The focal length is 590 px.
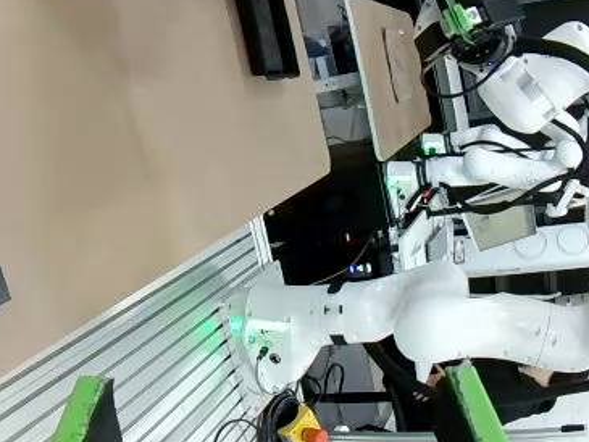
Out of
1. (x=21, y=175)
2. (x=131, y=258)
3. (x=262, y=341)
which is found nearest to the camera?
(x=21, y=175)

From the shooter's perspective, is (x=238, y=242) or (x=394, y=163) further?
(x=394, y=163)

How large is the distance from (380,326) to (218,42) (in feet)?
1.754

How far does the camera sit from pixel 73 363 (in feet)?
2.249

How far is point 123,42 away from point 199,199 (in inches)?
8.50

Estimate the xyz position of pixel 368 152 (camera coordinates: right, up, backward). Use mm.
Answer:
(273, 252, -2135)

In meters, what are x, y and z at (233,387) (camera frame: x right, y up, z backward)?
(-0.108, -0.297, -1.010)

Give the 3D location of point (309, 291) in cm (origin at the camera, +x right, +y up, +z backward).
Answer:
(2.6, -12.6, -105.0)

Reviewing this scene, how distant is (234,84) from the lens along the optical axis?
839mm

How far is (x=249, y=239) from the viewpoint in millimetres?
1135

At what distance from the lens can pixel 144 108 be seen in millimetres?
640

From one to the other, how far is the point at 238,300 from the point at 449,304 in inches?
14.75

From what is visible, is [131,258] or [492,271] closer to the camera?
[131,258]

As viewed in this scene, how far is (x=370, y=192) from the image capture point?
209.7 centimetres

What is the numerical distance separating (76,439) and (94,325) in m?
0.661

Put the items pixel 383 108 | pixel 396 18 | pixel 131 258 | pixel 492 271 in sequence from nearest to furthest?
pixel 131 258, pixel 383 108, pixel 396 18, pixel 492 271

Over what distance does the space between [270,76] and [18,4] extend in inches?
19.19

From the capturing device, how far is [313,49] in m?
2.340

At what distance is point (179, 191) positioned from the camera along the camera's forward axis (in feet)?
2.250

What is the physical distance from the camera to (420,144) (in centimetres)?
261.0

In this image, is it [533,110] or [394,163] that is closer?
[533,110]

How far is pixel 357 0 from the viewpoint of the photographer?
195.0 cm

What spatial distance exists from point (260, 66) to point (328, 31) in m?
1.600
